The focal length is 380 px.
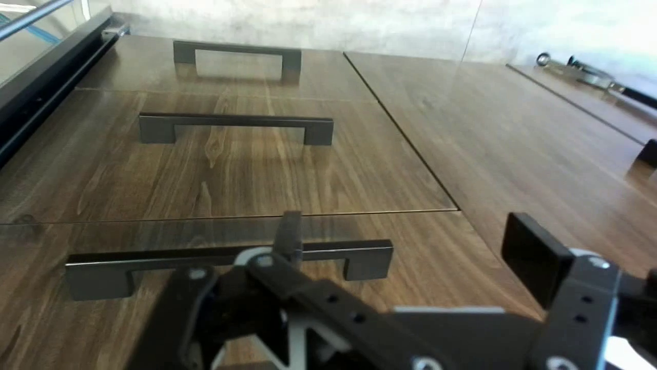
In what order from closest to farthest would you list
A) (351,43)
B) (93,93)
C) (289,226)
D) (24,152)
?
(289,226), (24,152), (93,93), (351,43)

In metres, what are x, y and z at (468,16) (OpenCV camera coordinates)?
(0.365, -0.454, 1.005)

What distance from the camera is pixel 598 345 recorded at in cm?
7.5

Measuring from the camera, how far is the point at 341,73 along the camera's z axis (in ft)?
2.478

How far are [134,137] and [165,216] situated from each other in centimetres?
15.7

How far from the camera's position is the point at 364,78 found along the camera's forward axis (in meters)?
0.738

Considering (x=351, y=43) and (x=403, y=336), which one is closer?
(x=403, y=336)

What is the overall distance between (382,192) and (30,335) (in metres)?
0.309

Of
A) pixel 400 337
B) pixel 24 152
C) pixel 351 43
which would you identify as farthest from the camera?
pixel 351 43

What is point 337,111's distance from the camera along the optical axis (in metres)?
0.582

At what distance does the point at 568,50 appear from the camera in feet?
3.657

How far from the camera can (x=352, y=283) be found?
294 mm

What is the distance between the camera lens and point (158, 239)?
0.306 meters

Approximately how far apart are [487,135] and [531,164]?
8.5cm

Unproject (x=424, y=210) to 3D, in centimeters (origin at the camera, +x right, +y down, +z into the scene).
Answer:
(9.6, 2.5, 39.0)

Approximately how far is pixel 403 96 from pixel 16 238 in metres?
0.576

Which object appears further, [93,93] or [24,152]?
[93,93]

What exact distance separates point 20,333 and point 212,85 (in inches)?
18.07

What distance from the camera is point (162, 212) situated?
334 mm

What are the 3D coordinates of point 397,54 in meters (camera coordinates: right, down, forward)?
(0.179, -0.361, 1.028)

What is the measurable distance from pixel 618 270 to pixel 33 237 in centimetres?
36.2

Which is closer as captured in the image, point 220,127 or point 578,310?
point 578,310

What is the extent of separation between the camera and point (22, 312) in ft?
0.778
